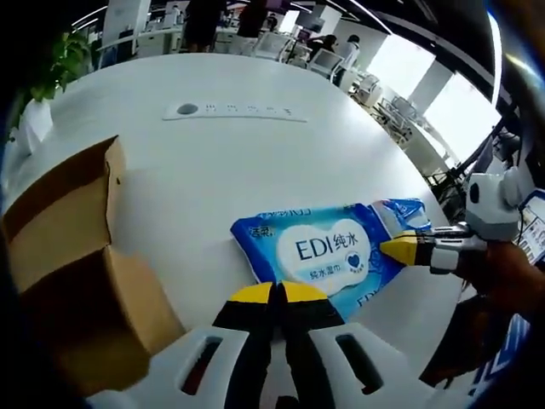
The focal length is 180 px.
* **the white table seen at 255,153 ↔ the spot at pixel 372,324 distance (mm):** 286
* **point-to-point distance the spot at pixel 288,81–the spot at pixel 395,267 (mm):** 627
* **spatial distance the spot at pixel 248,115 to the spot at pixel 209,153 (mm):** 134
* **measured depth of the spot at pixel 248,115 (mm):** 311
